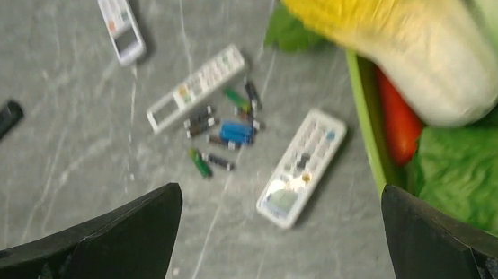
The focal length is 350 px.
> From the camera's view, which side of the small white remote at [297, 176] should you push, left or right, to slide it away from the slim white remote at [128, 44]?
left
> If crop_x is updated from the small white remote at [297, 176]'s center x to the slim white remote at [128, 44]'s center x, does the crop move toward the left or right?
left
